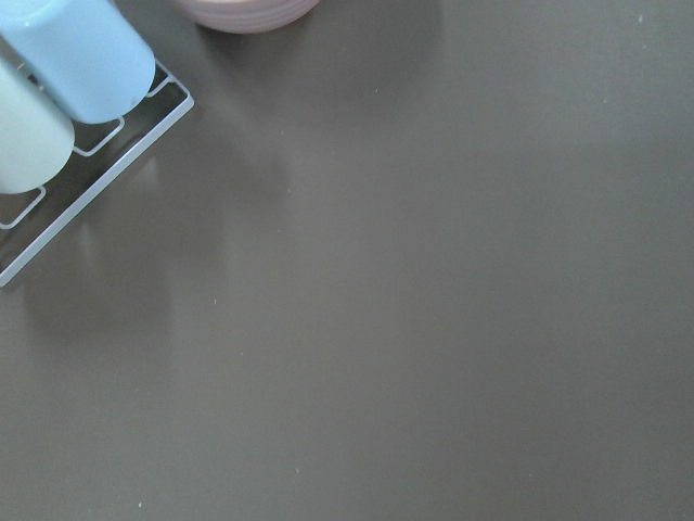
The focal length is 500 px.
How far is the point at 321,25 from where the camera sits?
0.458 meters

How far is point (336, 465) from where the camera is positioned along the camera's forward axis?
39.5 centimetres

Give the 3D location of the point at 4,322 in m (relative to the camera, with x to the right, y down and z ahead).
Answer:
(-0.282, 0.049, 0.414)

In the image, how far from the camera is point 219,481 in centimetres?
39.3

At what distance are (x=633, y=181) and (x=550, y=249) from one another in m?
0.096

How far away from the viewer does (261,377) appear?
1.334 feet

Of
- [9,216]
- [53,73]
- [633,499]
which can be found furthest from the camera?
[9,216]

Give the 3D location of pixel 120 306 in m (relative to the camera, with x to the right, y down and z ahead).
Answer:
(-0.187, 0.036, 0.416)

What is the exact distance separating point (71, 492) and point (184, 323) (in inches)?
6.09

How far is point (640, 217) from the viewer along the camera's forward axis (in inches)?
16.85

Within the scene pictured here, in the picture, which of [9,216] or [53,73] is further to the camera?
[9,216]

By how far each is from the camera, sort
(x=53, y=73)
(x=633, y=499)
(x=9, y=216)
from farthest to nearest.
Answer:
(x=9, y=216) → (x=633, y=499) → (x=53, y=73)

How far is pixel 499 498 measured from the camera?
391 mm

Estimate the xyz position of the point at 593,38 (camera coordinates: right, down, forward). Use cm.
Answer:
(22.3, -20.4, 45.6)

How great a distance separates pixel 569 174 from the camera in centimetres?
43.4

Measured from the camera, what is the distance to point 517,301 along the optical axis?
1.366ft

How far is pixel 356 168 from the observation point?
43.5cm

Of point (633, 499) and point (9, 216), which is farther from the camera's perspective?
point (9, 216)

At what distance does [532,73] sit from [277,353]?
0.332m

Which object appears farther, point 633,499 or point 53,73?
point 633,499

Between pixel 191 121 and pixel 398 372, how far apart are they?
280 mm

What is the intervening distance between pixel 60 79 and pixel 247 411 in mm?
270

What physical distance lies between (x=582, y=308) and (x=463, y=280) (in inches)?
3.94
